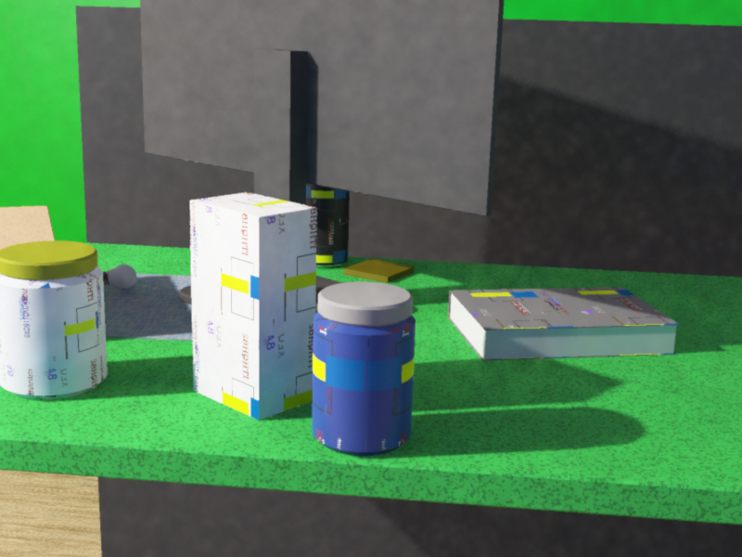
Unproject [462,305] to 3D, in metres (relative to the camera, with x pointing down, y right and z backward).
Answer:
(0.029, 0.096, -1.030)

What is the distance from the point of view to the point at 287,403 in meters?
0.818

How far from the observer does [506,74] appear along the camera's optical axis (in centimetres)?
146.3

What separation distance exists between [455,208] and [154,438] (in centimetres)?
35.6

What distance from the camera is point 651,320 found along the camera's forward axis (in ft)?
3.238

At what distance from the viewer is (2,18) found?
4.156m

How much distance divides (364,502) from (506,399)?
34.06 inches

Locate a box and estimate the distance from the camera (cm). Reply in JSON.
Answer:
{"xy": [253, 302], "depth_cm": 77.5}

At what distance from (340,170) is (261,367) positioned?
0.301 m

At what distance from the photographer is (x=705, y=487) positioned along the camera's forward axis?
27.89 inches

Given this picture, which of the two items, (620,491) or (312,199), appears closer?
(620,491)

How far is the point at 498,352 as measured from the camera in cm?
95.4

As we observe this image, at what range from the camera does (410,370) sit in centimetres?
74.0

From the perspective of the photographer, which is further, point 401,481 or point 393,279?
point 393,279

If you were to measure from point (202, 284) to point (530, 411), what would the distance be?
11.63 inches

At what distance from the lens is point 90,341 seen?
0.832m

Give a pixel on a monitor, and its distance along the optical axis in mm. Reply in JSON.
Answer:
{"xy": [329, 96], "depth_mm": 1011}

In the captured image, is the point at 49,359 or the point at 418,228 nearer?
the point at 49,359

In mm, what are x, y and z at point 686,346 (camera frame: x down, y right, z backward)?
(70, 325, -1011)
